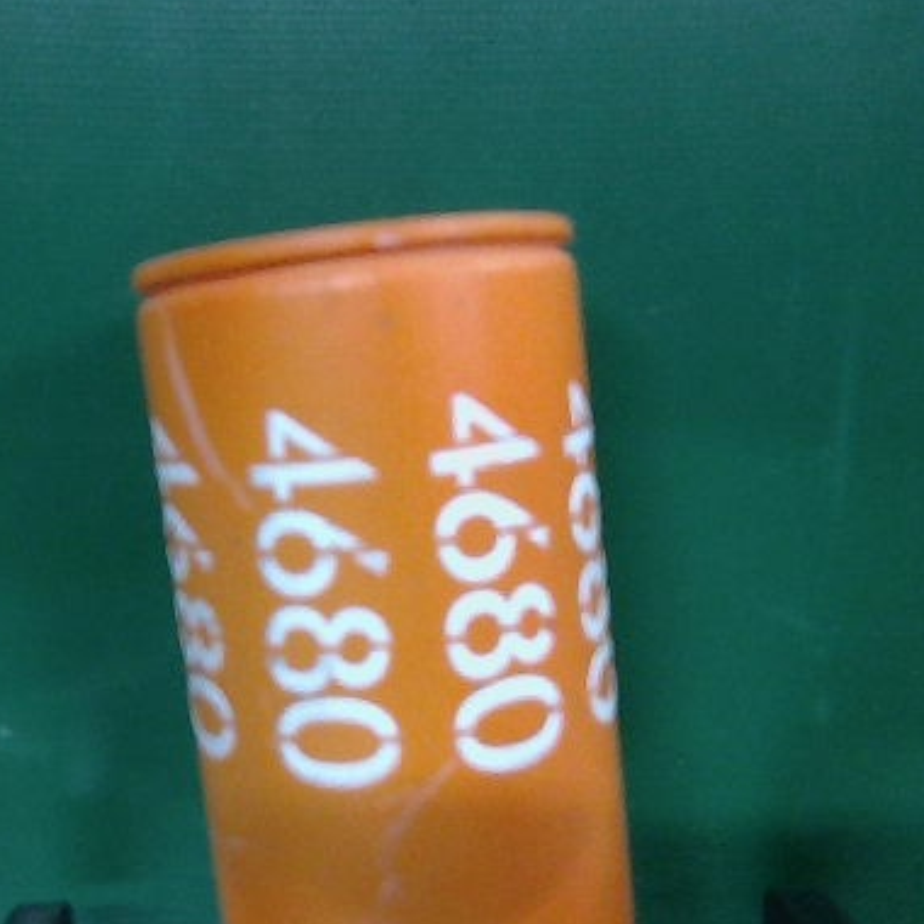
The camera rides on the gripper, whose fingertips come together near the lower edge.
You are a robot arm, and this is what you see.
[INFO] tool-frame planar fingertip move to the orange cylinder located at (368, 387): 0.008 meters to the left and 0.075 meters up.
